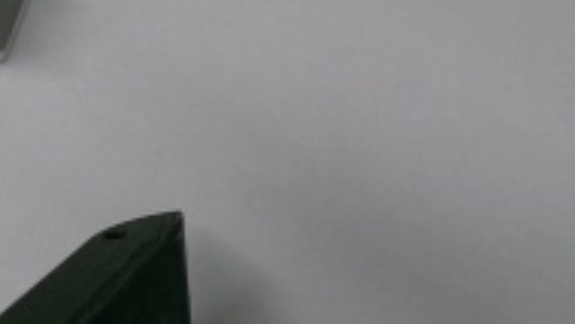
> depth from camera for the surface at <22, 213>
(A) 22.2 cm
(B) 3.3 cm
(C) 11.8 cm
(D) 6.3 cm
(C)
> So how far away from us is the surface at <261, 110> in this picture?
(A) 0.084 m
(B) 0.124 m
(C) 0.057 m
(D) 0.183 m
(B)
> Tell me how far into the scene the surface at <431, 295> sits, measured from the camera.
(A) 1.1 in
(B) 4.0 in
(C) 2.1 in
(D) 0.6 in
(B)
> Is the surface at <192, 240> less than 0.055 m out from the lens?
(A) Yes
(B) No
(B)
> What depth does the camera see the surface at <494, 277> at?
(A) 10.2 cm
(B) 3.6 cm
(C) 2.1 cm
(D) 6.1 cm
(A)
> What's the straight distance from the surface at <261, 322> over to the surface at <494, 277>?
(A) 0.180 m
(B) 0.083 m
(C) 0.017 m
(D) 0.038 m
(D)
